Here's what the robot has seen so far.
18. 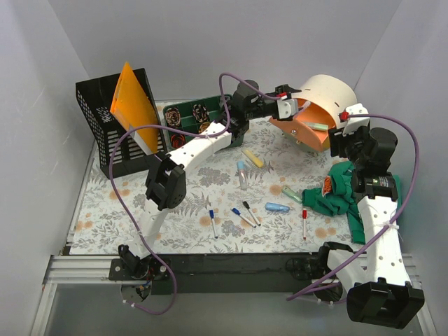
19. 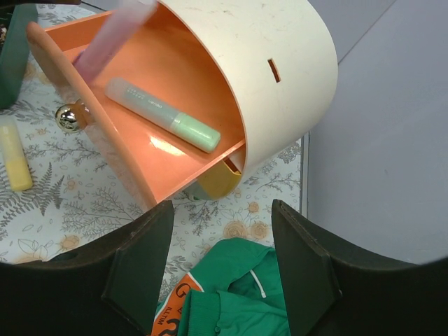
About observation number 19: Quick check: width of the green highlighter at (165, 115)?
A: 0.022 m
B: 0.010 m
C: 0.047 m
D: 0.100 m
A: 0.022 m
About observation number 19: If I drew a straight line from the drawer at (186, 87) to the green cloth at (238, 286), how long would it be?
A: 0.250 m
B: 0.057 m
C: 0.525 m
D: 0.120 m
A: 0.250 m
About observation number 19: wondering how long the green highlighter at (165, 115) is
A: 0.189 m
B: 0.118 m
B: 0.118 m
